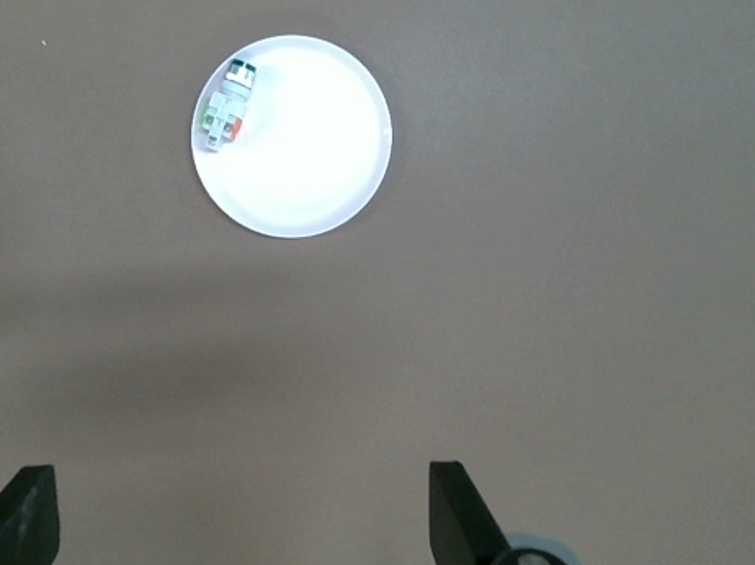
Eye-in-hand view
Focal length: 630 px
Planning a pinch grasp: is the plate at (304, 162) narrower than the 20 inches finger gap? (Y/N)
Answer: Y.
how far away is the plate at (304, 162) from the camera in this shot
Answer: About 23.6 inches.
